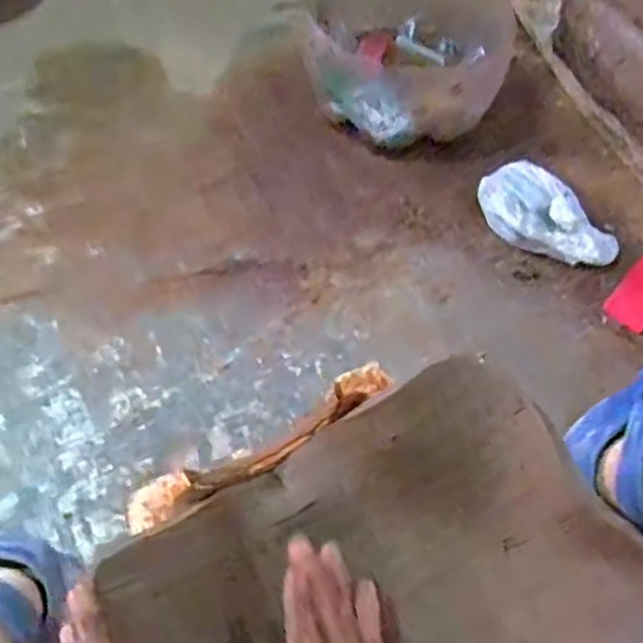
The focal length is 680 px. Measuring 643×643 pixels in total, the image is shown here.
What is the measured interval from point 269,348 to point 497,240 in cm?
27.7

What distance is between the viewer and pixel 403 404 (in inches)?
17.69

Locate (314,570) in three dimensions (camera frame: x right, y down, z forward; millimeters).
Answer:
(-4, 145, 393)

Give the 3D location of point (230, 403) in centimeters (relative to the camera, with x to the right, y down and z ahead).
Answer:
(-8.3, 7.5, 62.1)

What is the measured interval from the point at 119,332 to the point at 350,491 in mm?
311

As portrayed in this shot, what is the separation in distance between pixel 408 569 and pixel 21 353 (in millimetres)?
413

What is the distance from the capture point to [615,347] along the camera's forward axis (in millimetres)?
668

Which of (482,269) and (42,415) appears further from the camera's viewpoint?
(482,269)

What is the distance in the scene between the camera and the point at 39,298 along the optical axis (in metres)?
0.683

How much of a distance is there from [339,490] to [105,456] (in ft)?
0.768

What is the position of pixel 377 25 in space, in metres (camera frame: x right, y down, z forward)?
(0.075, -0.393, 0.902)

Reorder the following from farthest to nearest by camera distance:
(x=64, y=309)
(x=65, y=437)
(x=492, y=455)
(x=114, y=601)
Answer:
(x=64, y=309) > (x=65, y=437) > (x=492, y=455) > (x=114, y=601)

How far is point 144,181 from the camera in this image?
0.760 metres

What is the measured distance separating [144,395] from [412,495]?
0.286 meters

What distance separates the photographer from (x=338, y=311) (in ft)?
2.241

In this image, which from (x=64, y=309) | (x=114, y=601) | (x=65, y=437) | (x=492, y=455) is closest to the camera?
(x=114, y=601)

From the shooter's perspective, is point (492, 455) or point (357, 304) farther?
point (357, 304)

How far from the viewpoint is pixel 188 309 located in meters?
0.680

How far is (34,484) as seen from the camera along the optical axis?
22.82 inches

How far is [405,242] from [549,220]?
153 millimetres

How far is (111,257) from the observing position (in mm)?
714

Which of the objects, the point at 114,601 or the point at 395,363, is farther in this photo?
the point at 395,363

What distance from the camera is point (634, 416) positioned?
524 millimetres
